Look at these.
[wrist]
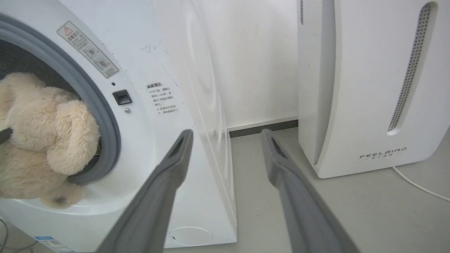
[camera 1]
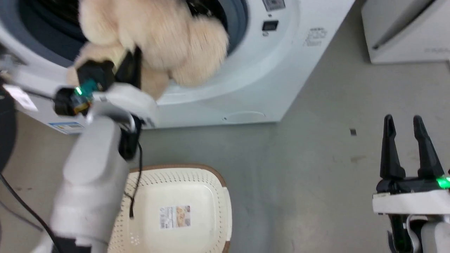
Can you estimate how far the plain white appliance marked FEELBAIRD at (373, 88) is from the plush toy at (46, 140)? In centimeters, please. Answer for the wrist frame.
65

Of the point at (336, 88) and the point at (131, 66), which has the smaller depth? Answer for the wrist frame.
point at (131, 66)

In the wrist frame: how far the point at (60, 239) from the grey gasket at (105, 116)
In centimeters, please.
50

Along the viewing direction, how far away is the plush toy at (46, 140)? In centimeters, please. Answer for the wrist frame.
26

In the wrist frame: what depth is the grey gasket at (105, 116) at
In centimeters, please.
28

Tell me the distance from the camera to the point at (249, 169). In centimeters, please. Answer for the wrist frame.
72

